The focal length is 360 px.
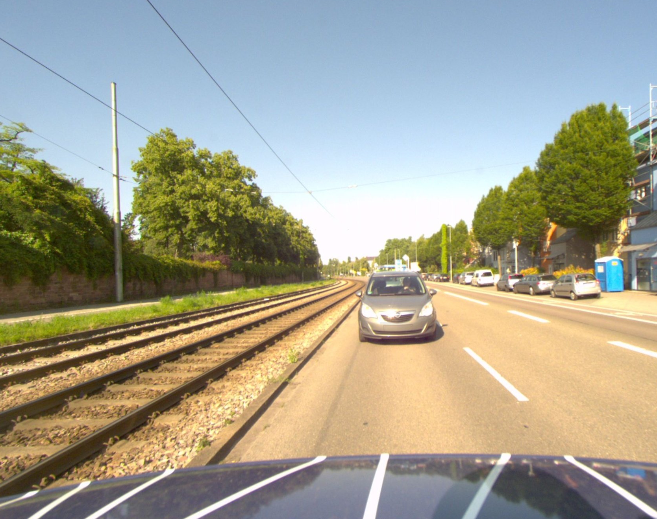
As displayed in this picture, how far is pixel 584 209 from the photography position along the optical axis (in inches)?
896

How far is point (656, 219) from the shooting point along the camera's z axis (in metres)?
18.6

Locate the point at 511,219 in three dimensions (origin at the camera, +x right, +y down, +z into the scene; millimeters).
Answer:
(19176, -4157, 35016)

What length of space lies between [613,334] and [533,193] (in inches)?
1182

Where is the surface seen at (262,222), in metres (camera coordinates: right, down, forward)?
(-8.37, -4.90, 50.86)

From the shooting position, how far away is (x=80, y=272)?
1901 cm

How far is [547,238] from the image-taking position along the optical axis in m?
37.2

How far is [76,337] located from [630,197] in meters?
29.5

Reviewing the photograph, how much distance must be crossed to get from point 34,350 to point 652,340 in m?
14.1

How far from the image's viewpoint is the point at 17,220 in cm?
1657

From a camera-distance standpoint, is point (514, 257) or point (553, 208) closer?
point (553, 208)

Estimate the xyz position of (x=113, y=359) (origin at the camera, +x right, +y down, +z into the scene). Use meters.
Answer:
(-4.43, 2.14, 8.33)

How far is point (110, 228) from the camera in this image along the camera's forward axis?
20923 mm

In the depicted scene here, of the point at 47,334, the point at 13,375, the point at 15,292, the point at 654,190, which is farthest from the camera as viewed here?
the point at 654,190

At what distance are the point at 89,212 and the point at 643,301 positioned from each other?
27.1 m

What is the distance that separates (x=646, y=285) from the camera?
19423 mm

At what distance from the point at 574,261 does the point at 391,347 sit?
93.4ft

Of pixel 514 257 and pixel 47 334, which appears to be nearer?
pixel 47 334

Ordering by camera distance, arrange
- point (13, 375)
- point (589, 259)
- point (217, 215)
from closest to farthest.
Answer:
point (13, 375) → point (589, 259) → point (217, 215)

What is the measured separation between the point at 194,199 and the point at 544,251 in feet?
124

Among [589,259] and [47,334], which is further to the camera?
[589,259]

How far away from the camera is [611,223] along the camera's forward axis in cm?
2293

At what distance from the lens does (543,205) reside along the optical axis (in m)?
26.8
